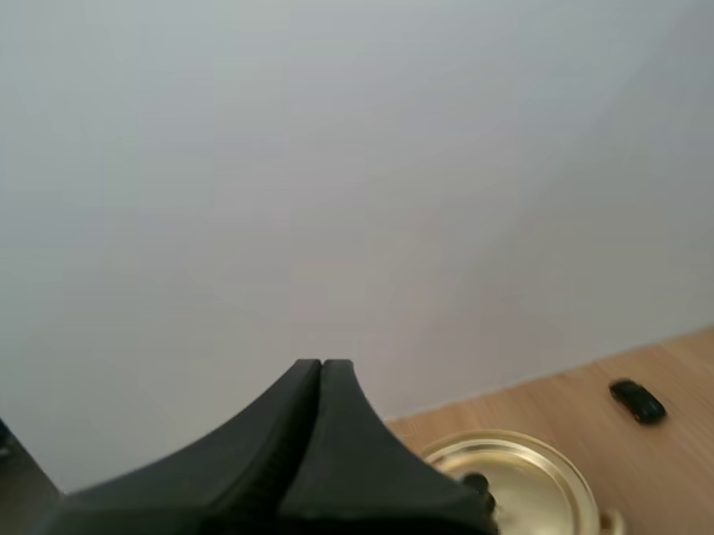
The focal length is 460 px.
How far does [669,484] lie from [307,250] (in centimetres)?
41.2

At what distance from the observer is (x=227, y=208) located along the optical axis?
0.484 meters

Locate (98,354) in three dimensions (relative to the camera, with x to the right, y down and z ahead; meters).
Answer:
(-0.299, 0.102, 0.541)

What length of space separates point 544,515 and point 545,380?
0.866 feet

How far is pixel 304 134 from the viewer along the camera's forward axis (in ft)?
1.513

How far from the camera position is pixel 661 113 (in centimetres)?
47.1

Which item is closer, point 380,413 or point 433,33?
point 433,33

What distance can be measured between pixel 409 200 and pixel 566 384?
0.302 metres

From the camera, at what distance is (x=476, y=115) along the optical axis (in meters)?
0.464

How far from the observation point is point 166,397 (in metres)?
0.568

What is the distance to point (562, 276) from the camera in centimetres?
53.5

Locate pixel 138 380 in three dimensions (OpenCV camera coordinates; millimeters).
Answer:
(-261, 136, 558)

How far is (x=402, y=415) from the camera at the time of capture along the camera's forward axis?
1.955 feet

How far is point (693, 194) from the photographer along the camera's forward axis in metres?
0.505

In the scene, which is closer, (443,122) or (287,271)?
(443,122)

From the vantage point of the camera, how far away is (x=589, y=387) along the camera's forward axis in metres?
0.537

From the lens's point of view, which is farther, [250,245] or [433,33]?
[250,245]

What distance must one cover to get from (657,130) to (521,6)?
0.659 ft

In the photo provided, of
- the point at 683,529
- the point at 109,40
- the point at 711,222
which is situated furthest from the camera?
the point at 711,222

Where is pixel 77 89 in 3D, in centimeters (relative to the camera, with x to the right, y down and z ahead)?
(-26.1, -16.7, 43.4)

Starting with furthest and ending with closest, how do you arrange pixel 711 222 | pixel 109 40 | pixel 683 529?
pixel 711 222
pixel 109 40
pixel 683 529

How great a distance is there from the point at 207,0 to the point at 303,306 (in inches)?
12.51

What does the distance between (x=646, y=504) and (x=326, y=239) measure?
1.278 feet
